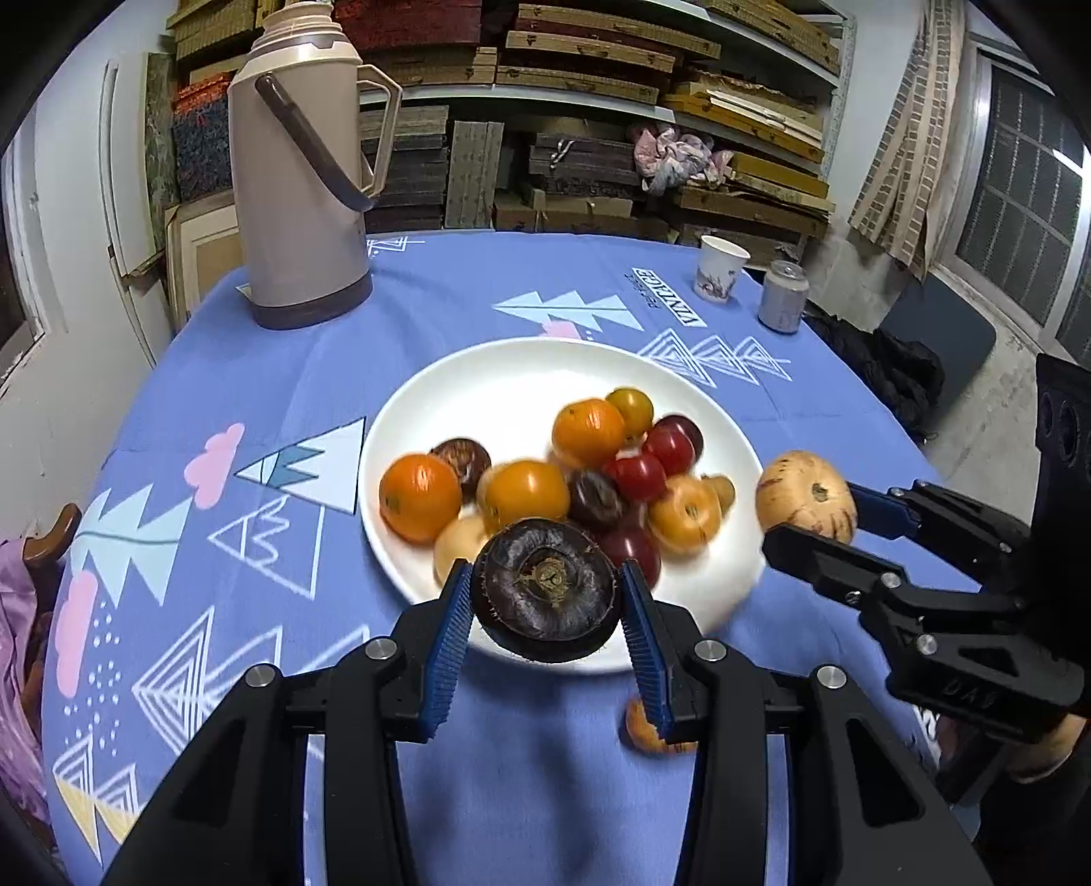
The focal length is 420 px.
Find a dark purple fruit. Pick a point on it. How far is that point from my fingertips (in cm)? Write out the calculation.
Where the fingertips would meet: pixel (546, 573), depth ≈ 13.1 cm
Dark purple fruit: pixel (543, 591), depth ≈ 10.6 cm
Forward = object depth − fingertip depth = 10.6 − 13.1 = -2.5 cm
Right of the fingertips ≈ -0.1 cm
Down from the fingertips ≈ -0.1 cm
Distance = √(forward² + right² + down²) = √((-2.5)² + (-0.1)² + (-0.1)²) = 2.5 cm
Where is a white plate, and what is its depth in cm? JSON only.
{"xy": [498, 395], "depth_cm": 31.5}
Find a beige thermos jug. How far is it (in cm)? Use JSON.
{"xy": [305, 182], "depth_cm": 28.6}
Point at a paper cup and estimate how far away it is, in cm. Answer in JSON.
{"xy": [721, 262], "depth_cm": 49.0}
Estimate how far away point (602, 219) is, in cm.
127.3
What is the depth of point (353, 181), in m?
0.333
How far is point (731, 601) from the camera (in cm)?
19.6
